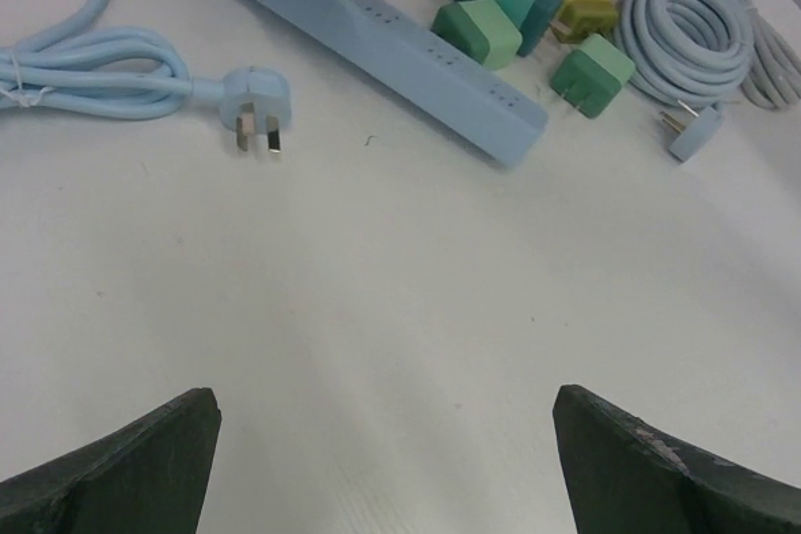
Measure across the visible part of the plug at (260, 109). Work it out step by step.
Real span: about 3.6 cm
Opposite edges: (219, 108), (291, 111)
Span in the image = sqrt((291 - 219)^2 + (111 - 108)^2) = 72 px
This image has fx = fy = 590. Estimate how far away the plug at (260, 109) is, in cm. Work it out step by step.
Distance from the camera = focal length * real span / span in the image = 590 * 3.6 / 72 = 29.5 cm
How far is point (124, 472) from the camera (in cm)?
9.7
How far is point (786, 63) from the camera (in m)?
0.458
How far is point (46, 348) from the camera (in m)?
0.241
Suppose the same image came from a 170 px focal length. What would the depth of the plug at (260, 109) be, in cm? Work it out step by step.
Distance from the camera = focal length * real span / span in the image = 170 * 3.6 / 72 = 8.5 cm
